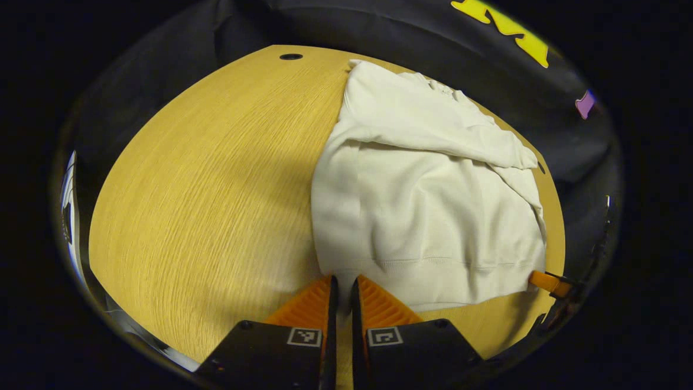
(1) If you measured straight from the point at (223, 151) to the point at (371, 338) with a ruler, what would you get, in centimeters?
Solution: 21.4cm
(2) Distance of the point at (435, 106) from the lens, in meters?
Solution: 0.267m
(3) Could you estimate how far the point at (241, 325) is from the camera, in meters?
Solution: 0.059m
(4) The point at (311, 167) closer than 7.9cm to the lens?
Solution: no
